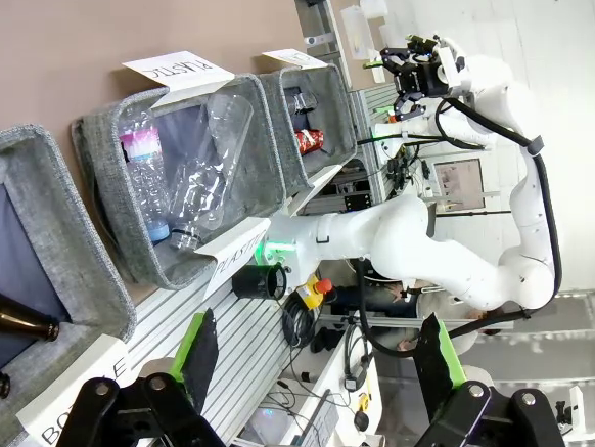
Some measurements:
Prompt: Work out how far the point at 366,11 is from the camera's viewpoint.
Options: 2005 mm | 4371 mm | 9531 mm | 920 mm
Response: 2005 mm

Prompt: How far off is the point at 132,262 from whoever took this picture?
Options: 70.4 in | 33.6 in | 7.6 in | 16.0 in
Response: 16.0 in

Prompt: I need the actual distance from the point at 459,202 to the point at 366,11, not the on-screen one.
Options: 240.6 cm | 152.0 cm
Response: 152.0 cm

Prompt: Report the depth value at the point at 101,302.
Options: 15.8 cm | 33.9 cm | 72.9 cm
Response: 33.9 cm

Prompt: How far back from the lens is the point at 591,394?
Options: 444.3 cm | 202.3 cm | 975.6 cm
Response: 202.3 cm

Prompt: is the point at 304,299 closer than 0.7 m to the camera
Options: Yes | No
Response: No

